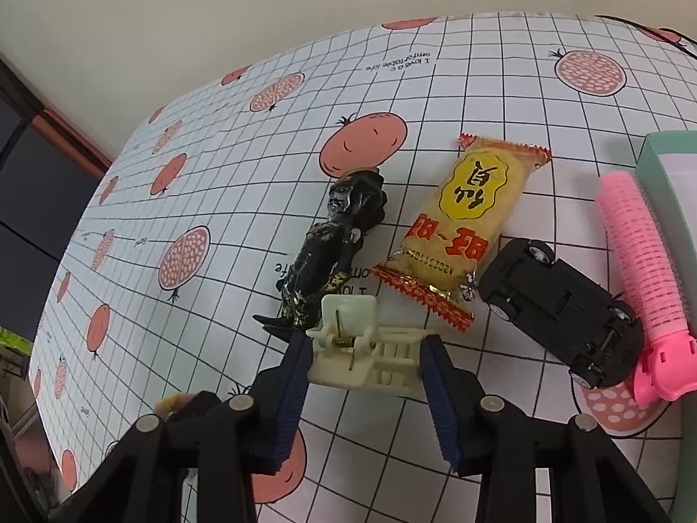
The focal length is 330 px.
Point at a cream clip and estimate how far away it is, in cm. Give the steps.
Location: (362, 349)
Endpoints: (363, 389), (375, 297)
Size in the image = √((375 − 363)² + (389 − 297)²) = 93 px
Physical size ≈ 3.3 cm
Distance = focal length × physical size / size in the image = 330 × 3.3 / 93 = 11.7 cm
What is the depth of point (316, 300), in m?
0.151
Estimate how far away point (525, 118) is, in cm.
18.1
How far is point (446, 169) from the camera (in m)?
0.187
